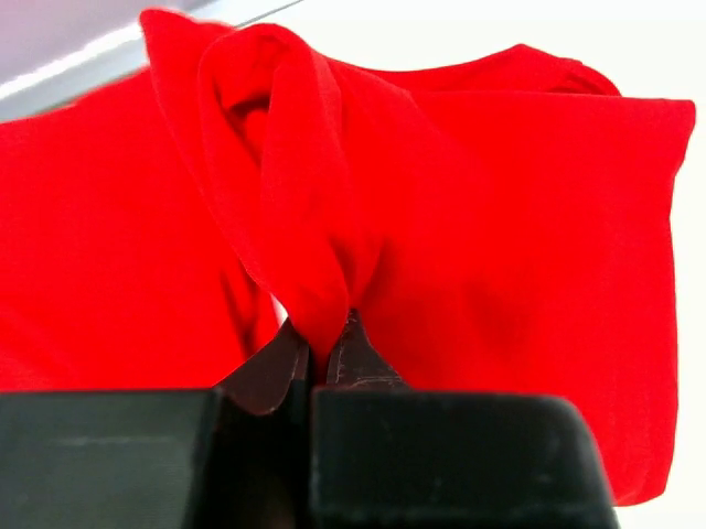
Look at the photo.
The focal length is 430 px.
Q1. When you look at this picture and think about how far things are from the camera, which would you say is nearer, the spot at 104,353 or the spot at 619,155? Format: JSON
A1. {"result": "spot at 619,155"}

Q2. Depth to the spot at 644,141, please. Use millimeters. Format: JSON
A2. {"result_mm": 193}

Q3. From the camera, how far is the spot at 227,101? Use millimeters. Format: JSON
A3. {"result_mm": 143}

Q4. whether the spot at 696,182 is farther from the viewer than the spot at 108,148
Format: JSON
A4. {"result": false}

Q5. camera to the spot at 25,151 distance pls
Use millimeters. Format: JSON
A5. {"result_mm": 280}

